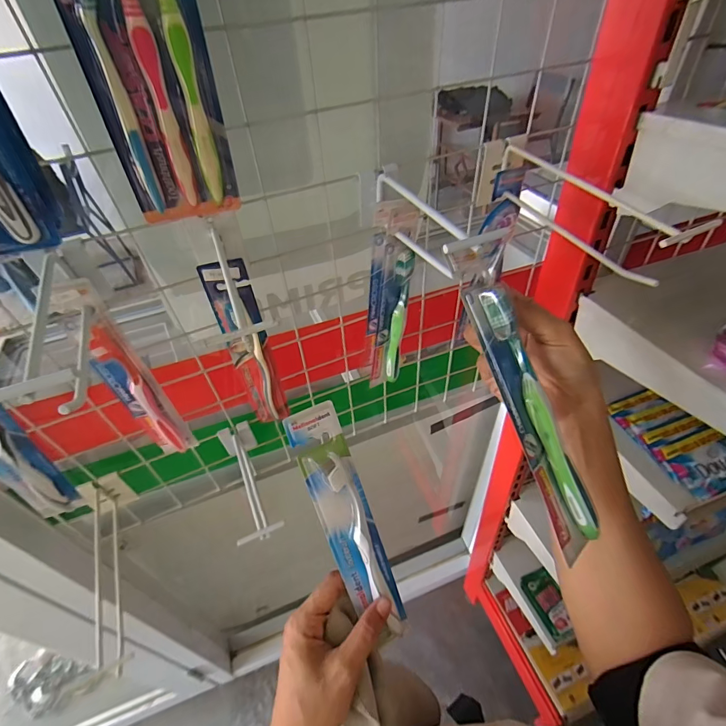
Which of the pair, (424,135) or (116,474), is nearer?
(424,135)

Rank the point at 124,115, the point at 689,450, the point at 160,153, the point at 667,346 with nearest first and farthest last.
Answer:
the point at 124,115 → the point at 160,153 → the point at 667,346 → the point at 689,450

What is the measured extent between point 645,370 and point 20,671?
1.89m

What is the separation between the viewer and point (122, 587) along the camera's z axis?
73.4 cm

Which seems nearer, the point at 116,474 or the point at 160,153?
the point at 160,153

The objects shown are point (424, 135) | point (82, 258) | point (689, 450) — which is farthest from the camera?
point (689, 450)

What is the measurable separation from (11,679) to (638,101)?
2.03 meters

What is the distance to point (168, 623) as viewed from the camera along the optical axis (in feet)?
2.79

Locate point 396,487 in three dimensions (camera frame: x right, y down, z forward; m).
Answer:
(0.128, 0.471, 1.502)

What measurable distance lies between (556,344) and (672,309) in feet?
0.76

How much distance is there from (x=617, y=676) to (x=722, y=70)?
1.846 ft

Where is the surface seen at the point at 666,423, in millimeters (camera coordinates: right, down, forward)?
(396, 78, 516)

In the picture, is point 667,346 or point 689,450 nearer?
point 667,346

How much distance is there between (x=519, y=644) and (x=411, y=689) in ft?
2.74

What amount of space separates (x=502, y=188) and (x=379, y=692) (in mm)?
481

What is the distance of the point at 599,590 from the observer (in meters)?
0.31

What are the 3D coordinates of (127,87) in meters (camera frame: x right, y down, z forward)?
(-0.144, -0.168, 0.242)

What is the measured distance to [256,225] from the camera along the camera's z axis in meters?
0.36

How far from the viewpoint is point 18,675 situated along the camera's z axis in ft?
4.10

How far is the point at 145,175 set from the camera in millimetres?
268

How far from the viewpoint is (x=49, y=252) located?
29.2cm

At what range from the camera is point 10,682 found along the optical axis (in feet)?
4.07

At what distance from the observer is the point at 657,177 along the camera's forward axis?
36.3cm
